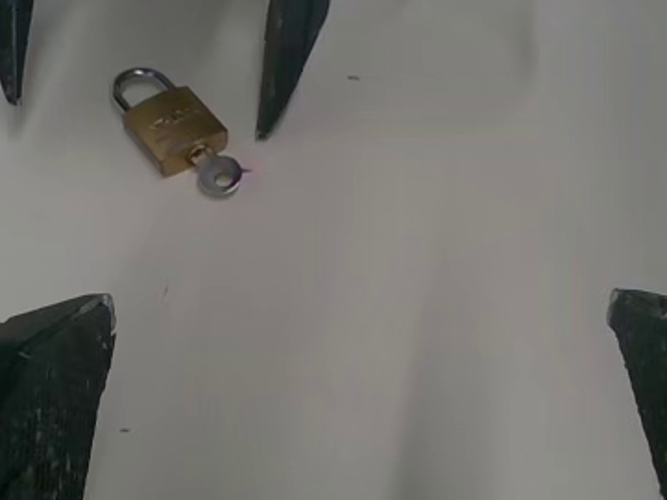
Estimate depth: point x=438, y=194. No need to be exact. 21 centimetres
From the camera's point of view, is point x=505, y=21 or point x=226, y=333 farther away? point x=505, y=21
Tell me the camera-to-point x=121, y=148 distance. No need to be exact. 21 centimetres
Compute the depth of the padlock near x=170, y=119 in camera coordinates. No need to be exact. 20 centimetres
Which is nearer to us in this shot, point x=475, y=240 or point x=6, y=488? point x=6, y=488
